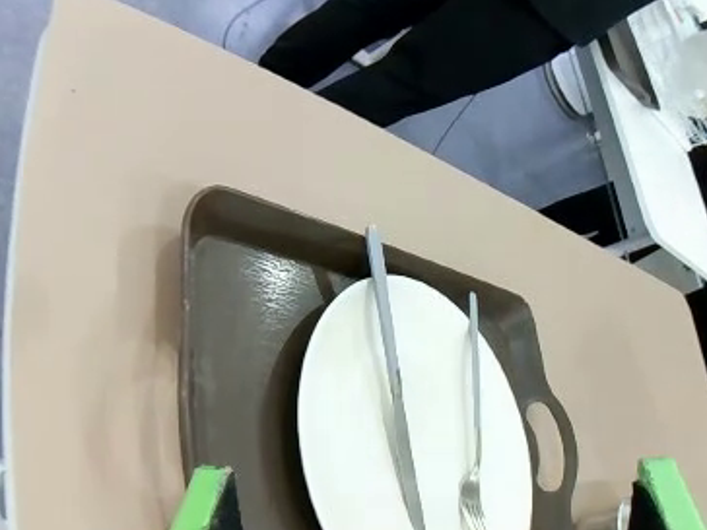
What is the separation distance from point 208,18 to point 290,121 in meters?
1.49

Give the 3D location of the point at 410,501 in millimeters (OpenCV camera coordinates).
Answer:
(37, 159, 453)

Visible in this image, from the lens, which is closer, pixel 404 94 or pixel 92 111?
pixel 92 111

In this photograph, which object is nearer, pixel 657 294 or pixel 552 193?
pixel 657 294

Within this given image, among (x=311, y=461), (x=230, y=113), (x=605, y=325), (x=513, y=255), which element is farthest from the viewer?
(x=605, y=325)

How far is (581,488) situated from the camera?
26.15 inches

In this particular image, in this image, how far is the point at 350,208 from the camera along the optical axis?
0.55 m

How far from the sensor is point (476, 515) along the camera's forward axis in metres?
0.50

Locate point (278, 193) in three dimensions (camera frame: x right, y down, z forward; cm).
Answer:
(-5.3, -5.0, 49.2)

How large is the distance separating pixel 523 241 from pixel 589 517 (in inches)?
11.79

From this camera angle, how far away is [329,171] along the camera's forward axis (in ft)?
1.78

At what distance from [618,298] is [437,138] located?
5.477 ft

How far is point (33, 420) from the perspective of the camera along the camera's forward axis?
1.017 feet

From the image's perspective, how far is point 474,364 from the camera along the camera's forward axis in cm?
55.3

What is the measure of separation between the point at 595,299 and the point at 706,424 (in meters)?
0.41

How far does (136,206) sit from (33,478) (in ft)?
0.55

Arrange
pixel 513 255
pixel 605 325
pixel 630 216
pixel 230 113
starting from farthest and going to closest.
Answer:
pixel 630 216, pixel 605 325, pixel 513 255, pixel 230 113

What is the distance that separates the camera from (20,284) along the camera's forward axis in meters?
0.33

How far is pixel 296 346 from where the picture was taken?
448 millimetres

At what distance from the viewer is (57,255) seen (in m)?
0.35

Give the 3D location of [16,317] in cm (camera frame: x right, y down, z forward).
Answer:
(-16.7, 2.5, 32.2)

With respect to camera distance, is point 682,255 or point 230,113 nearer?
point 230,113

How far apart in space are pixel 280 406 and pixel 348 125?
261 millimetres
